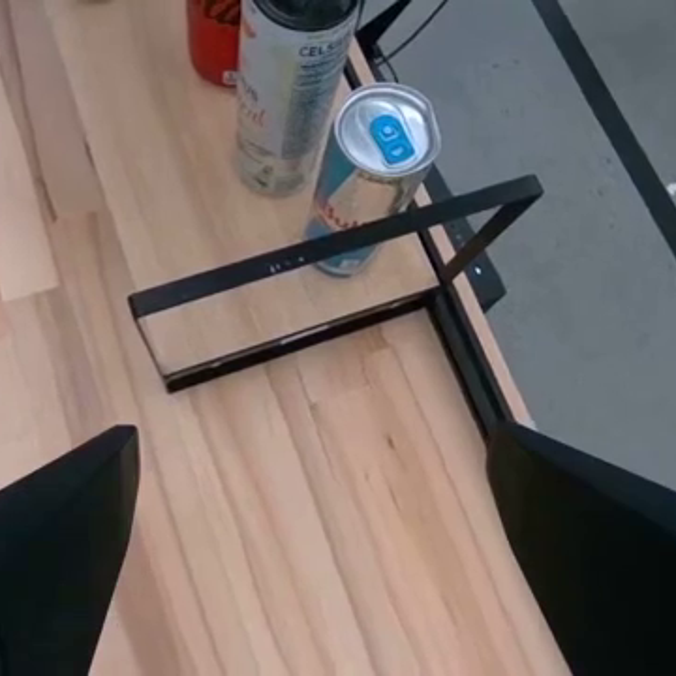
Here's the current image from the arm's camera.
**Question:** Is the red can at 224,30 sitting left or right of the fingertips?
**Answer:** left

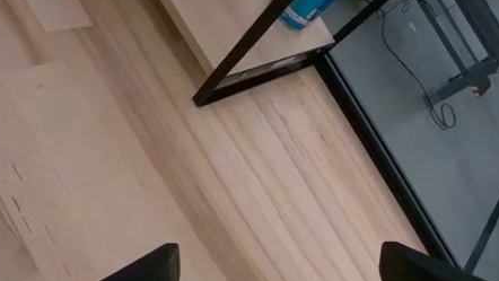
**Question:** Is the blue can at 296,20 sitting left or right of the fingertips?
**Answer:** right

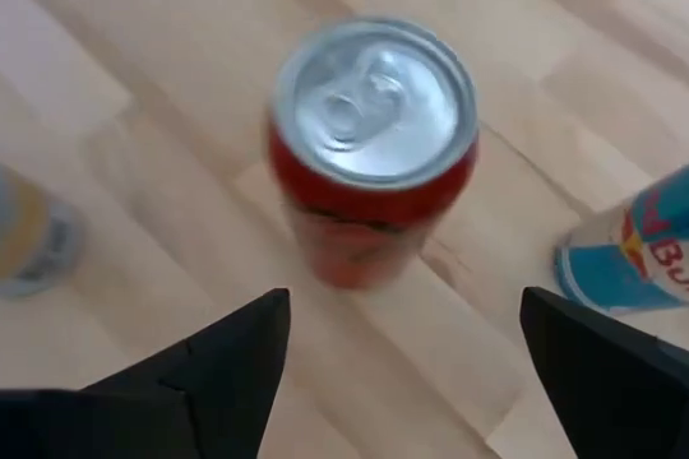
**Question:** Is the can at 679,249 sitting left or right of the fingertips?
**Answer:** right

